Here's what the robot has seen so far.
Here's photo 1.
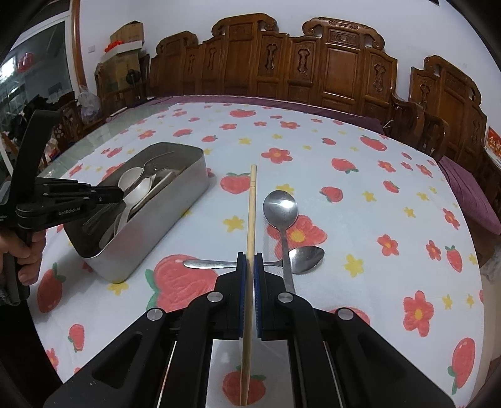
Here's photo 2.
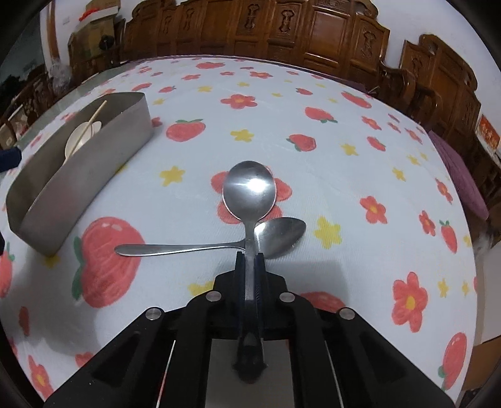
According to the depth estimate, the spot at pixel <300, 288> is 12 cm from the camera.
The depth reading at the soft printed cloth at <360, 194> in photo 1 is 26 cm.
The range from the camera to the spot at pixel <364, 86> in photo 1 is 81 cm.
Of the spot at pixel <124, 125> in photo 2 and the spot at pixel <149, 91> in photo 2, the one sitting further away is the spot at pixel <149, 91> in photo 2.
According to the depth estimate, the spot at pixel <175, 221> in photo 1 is 23 cm from the camera.
